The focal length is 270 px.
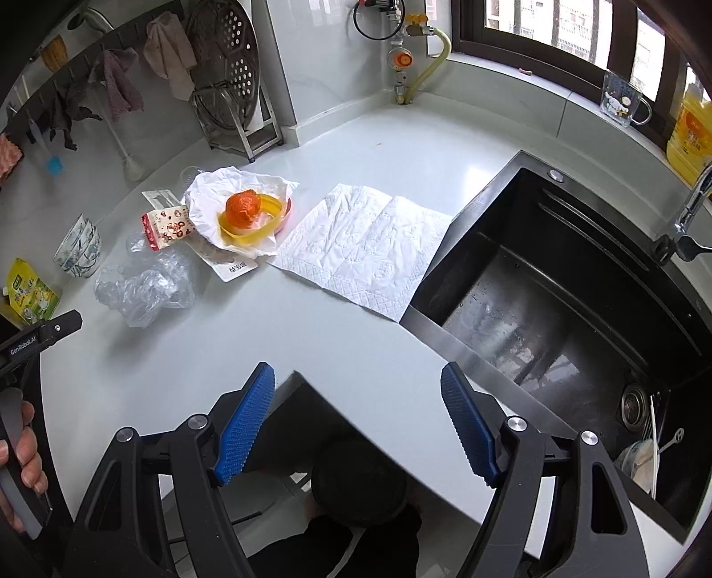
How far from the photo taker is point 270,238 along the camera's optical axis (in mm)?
297

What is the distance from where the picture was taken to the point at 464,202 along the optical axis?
324 millimetres

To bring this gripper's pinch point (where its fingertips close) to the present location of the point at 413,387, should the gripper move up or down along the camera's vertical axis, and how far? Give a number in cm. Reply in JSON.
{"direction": "down", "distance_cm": 3.4}

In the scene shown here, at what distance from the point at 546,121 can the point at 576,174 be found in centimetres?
11.9

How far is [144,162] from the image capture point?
0.416 meters

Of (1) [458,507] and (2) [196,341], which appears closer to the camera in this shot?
(1) [458,507]

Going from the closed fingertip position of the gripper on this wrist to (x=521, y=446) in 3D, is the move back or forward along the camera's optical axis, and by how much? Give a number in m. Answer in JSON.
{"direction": "back", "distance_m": 0.069}

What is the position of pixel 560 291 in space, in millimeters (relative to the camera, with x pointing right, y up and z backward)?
(423, 24, -457)

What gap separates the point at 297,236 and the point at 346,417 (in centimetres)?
21.5

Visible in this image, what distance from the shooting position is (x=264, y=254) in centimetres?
29.0

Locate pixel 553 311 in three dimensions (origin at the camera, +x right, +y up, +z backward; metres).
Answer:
(0.392, -0.016, -0.446)

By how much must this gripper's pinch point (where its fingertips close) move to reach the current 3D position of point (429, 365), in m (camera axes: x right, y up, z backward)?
(0.060, -0.017, -0.096)

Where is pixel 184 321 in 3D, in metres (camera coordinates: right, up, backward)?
(-0.204, -0.022, -0.275)

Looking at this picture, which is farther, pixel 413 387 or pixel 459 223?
pixel 459 223

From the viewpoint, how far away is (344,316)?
0.258m

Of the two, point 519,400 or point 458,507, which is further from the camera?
point 519,400

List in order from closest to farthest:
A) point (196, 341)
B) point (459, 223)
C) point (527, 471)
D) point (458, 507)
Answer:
point (527, 471) → point (458, 507) → point (196, 341) → point (459, 223)

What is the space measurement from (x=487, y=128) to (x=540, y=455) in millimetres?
607

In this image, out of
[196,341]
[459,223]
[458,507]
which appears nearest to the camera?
[458,507]

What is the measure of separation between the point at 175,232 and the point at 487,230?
0.422 metres

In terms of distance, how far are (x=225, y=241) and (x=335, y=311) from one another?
14.5 cm

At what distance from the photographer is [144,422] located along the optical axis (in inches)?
8.41

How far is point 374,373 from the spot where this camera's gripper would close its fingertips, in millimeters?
102

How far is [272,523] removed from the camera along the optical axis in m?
0.734

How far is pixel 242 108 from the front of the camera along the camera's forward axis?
349mm

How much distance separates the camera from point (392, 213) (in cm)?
32.2

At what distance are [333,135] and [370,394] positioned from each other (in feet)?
1.534
